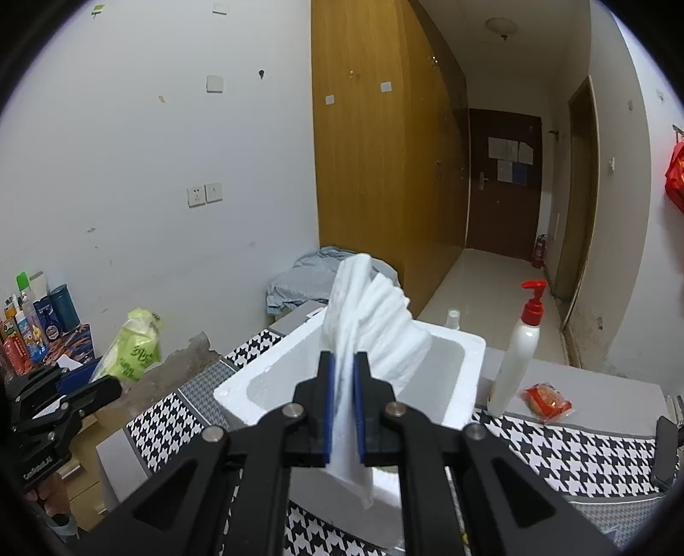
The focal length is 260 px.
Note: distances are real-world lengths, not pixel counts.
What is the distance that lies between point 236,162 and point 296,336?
3.666ft

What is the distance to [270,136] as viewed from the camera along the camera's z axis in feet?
3.764

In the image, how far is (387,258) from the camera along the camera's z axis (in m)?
1.470

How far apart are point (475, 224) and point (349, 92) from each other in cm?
284.5

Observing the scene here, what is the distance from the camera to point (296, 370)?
23.2 centimetres

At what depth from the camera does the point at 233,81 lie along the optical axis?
0.853 meters

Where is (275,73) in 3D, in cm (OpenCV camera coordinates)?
(-36.1, -116.4, 100.9)

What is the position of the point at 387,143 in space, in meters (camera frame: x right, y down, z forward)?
(0.230, -0.763, 1.187)

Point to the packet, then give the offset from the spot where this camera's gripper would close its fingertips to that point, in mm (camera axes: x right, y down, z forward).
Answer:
[132,349], offset (-144, 3, 3)

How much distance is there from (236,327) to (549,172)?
151.98 inches

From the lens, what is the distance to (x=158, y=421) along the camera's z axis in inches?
11.80

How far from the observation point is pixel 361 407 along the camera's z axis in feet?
0.271

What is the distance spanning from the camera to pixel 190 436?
28.6cm

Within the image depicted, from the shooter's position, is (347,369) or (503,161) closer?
(347,369)

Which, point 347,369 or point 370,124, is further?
point 370,124

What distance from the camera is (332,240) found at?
1640 millimetres

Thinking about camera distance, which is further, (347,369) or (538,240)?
(538,240)

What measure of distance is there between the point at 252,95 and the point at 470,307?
85.60 inches
